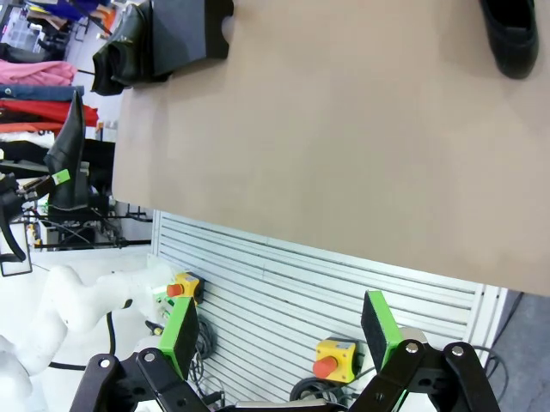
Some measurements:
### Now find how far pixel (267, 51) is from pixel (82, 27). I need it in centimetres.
540.3

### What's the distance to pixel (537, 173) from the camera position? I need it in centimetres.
29.6

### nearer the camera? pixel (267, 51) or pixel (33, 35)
pixel (267, 51)

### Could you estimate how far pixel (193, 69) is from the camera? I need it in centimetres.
70.4

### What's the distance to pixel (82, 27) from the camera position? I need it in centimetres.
387.0

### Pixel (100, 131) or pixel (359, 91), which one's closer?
pixel (359, 91)

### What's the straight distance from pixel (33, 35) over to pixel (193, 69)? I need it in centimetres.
587.6

